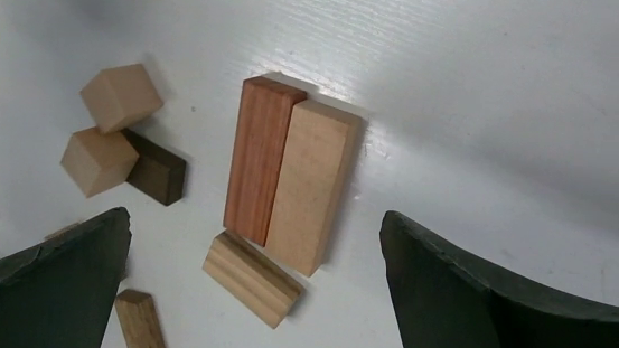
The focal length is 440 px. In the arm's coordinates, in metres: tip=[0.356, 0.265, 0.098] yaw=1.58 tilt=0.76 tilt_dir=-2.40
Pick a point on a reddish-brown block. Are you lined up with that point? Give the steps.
Reddish-brown block: at (269, 100)
Going straight down, the gripper lands at: (339, 162)
Gap right in the image ≈ -0.037 m
Gap up in the image ≈ 0.025 m
Image right, in the arm's axes = (cos(yaw), sin(yaw)) = (cos(1.58), sin(1.58)) = (-0.009, 1.000)
Image up, in the arm's axes = (-sin(yaw), cos(yaw)) = (-1.000, -0.009)
Move = gap right × image right + gap up × image up = -0.037 × (-0.009, 1.000) + 0.025 × (-1.000, -0.009) = (-0.025, -0.037) m
New position = tip + move = (0.356, 0.265) + (-0.025, -0.037) = (0.331, 0.228) m
Length of the move = √((-0.025)² + (-0.037)²) = 0.045 m
Lined up (within 0.02 m)? 0.045 ≥ 0.02, so no
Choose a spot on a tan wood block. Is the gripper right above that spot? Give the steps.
Tan wood block: at (319, 152)
Going straight down, the gripper lands at: (339, 162)
Gap right in the image ≈ -0.010 m
Gap up in the image ≈ 0.003 m
Image right, in the arm's axes = (cos(yaw), sin(yaw)) = (cos(1.58), sin(1.58)) = (-0.009, 1.000)
Image up, in the arm's axes = (-sin(yaw), cos(yaw)) = (-1.000, -0.009)
Move = gap right × image right + gap up × image up = -0.010 × (-0.009, 1.000) + 0.003 × (-1.000, -0.009) = (-0.003, -0.010) m
New position = tip + move = (0.356, 0.265) + (-0.003, -0.010) = (0.353, 0.255) m
Length of the move = √((-0.003)² + (-0.010)²) = 0.010 m
Lined up (within 0.02 m)? 0.010 < 0.02, so yes
